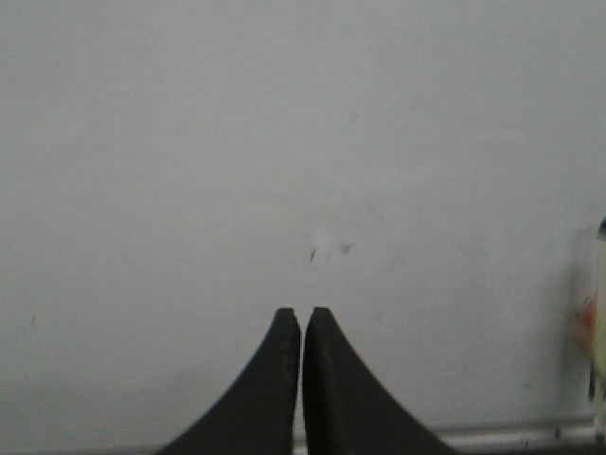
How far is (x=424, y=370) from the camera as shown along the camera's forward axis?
269mm

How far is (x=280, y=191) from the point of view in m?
0.242

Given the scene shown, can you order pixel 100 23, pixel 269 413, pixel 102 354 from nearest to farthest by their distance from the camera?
1. pixel 269 413
2. pixel 100 23
3. pixel 102 354

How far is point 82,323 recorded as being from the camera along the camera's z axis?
0.247m

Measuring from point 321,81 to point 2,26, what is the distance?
0.509 ft

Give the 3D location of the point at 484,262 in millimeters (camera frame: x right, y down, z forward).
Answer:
(99, 29, 257)

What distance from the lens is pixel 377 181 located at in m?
0.244

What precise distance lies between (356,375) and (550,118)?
8.47 inches

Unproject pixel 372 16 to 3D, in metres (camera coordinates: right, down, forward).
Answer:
(0.034, -0.096, 0.234)

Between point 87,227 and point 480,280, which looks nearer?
point 87,227

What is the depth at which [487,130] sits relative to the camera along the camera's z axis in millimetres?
243

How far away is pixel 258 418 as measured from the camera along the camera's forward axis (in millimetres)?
69

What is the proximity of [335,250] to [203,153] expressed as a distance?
8.6cm

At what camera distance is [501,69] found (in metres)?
0.240

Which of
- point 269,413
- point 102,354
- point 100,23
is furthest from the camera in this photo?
point 102,354

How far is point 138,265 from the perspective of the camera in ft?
0.798

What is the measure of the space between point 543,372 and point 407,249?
0.372 feet

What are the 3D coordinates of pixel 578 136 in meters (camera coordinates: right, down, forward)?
(0.144, -0.038, 0.247)

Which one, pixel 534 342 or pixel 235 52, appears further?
pixel 534 342

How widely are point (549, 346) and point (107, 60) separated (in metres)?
0.284

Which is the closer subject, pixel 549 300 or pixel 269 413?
pixel 269 413

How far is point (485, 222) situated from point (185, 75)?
174 mm

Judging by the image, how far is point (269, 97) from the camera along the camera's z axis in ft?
0.774
